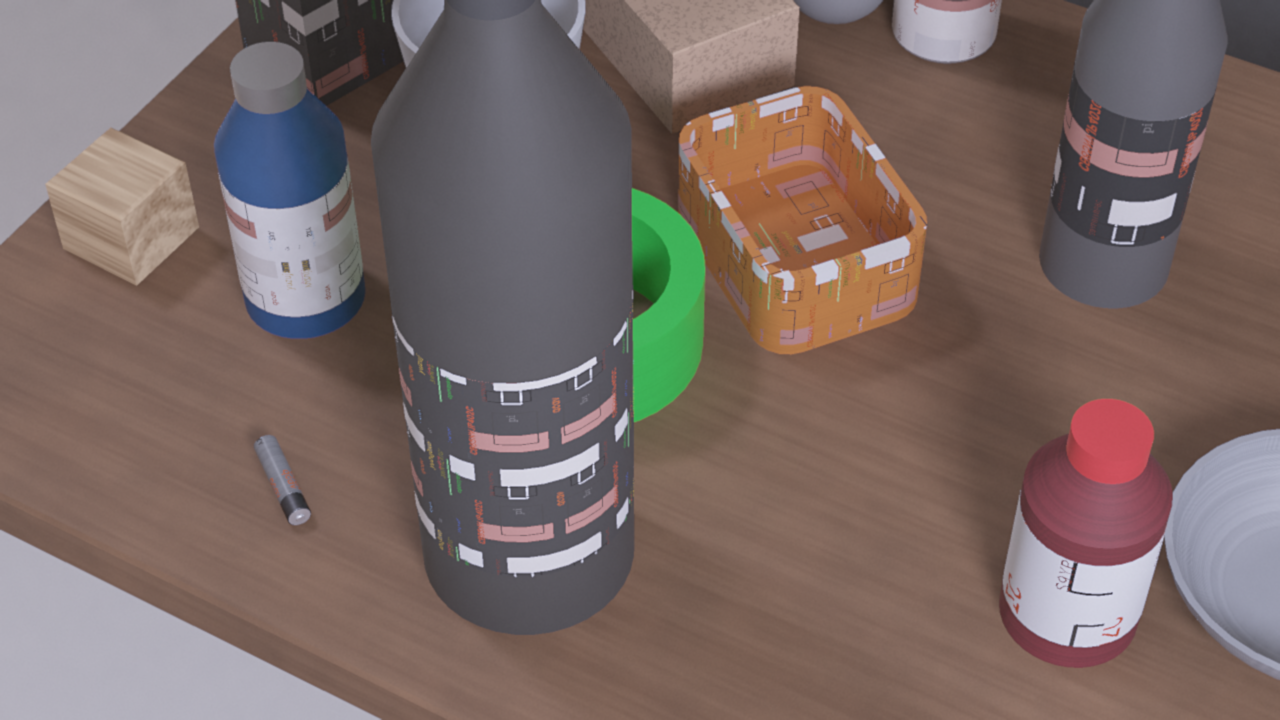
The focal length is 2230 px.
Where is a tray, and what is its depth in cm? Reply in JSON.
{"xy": [800, 219], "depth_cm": 105.1}
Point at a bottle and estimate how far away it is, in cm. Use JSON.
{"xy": [288, 198], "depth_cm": 94.1}
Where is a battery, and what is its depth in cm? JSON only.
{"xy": [282, 480], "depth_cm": 93.9}
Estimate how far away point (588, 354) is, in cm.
78.8
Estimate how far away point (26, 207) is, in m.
2.164
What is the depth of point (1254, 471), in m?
0.930
